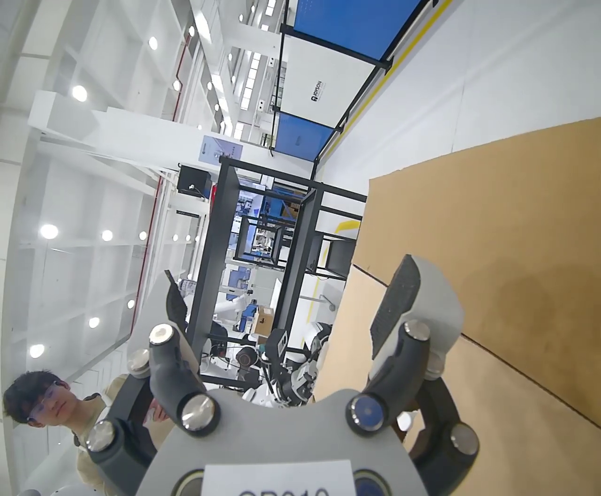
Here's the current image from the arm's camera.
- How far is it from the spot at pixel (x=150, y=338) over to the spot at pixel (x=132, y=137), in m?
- 4.121m
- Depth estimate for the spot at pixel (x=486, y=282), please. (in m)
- 0.121m
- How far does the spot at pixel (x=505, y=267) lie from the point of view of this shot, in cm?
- 11.2cm
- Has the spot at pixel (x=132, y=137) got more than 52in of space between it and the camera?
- yes
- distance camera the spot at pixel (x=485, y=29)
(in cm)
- 107.7cm
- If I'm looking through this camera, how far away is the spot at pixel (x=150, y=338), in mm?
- 77mm
